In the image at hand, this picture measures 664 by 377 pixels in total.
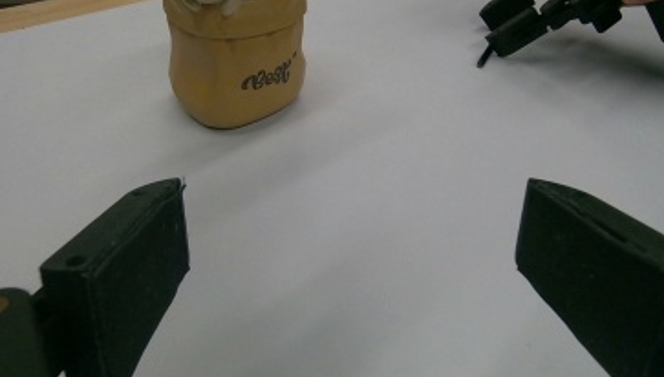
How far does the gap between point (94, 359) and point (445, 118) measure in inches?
9.79

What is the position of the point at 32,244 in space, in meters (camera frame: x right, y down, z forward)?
(-0.140, 0.026, 0.177)

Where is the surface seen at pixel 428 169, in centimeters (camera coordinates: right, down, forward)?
(5.6, -1.1, 23.5)

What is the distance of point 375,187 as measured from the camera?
8.73 inches

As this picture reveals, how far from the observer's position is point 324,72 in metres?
0.294

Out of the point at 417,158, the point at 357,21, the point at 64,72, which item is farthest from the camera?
the point at 357,21

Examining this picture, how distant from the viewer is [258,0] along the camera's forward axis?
192 millimetres

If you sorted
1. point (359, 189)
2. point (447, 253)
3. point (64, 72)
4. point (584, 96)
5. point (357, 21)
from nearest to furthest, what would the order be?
point (447, 253)
point (359, 189)
point (64, 72)
point (584, 96)
point (357, 21)

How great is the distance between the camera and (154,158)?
220mm

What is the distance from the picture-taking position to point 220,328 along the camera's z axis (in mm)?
162

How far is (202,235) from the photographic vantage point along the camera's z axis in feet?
0.624

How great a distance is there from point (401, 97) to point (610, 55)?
0.210m

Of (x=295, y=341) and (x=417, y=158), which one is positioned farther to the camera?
(x=417, y=158)

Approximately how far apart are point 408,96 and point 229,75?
132 millimetres

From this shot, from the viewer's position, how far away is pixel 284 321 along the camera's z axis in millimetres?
167

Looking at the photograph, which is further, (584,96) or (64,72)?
(584,96)

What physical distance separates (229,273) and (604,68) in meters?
0.342

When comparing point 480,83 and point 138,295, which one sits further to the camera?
point 480,83

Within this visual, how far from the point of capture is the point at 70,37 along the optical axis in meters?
0.294

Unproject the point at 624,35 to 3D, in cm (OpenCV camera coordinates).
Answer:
(27.4, -14.4, 37.9)

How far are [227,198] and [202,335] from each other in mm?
72

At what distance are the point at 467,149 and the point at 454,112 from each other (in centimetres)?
3.7

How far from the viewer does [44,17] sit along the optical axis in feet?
1.134
